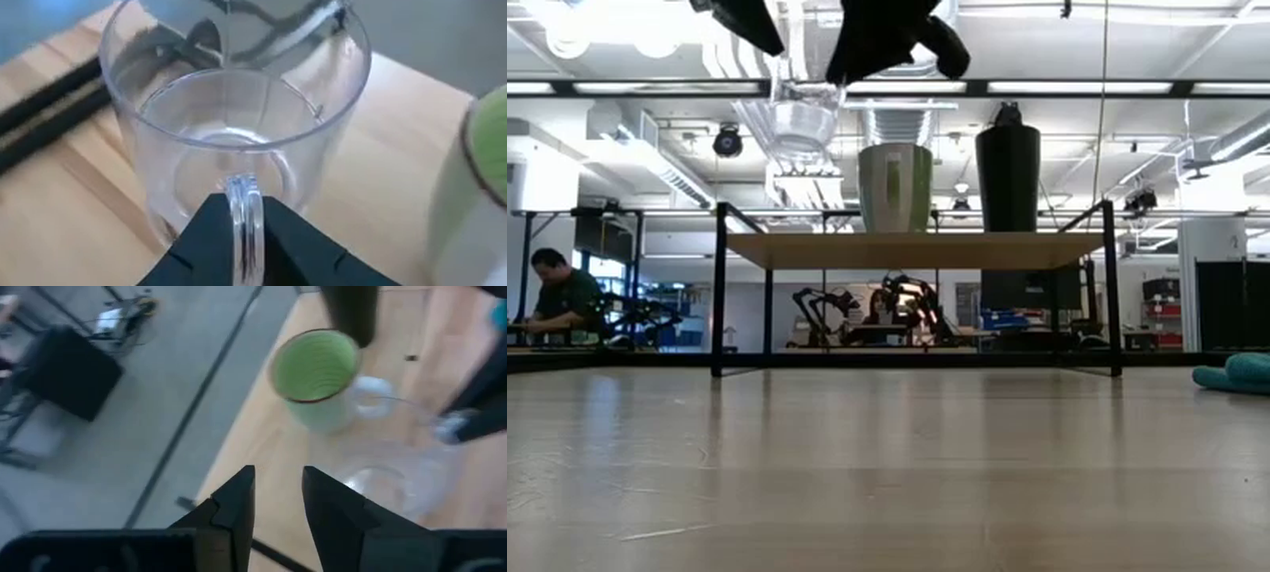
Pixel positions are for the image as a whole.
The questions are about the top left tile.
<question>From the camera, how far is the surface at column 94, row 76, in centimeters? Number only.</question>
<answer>56.5</answer>
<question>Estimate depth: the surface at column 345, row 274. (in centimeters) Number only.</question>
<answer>7.0</answer>
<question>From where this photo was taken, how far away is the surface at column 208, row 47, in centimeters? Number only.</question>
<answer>16.9</answer>
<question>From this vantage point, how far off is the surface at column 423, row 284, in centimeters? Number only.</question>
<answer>24.3</answer>
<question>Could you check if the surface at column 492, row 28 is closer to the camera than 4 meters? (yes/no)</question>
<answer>Yes</answer>
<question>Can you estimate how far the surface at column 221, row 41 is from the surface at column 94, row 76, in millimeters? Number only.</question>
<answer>444</answer>
